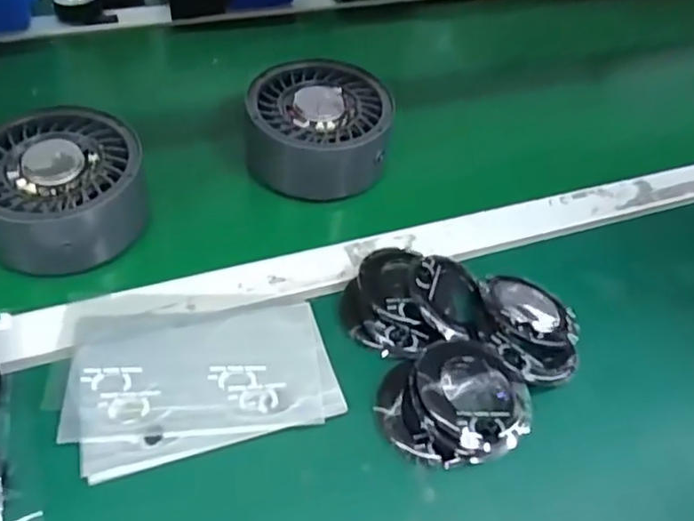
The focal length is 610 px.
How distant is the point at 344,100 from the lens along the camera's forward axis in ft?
1.895

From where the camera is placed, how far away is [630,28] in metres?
1.249

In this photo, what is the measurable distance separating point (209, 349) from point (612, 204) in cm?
42.1

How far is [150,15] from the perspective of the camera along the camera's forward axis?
0.738 metres

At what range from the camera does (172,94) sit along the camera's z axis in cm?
83.8

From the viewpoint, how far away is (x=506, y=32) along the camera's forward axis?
3.380 ft

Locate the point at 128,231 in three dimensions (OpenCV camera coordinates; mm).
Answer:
(-196, -26, 531)

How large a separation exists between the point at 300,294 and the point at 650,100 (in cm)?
83.9

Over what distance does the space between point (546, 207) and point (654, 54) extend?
92.2 centimetres

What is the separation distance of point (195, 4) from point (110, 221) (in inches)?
14.70

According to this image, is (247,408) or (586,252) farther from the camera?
(586,252)

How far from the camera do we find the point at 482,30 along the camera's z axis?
1.000m

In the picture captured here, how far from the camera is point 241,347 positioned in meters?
0.458

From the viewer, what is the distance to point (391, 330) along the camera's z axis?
47.4cm

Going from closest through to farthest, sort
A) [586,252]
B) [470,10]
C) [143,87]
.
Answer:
[586,252], [143,87], [470,10]

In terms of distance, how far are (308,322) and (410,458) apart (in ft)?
0.407

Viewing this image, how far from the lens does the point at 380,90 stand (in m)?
0.586

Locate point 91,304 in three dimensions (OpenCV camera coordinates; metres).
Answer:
(-0.199, 0.034, 0.464)

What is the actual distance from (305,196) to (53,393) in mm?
291

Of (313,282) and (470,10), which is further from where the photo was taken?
(470,10)

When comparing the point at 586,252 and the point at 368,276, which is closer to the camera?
the point at 368,276

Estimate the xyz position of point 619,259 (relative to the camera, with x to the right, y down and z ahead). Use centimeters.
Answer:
(25.0, -0.3, 57.5)

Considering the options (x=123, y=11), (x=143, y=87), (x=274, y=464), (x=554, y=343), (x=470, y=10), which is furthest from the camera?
(x=470, y=10)
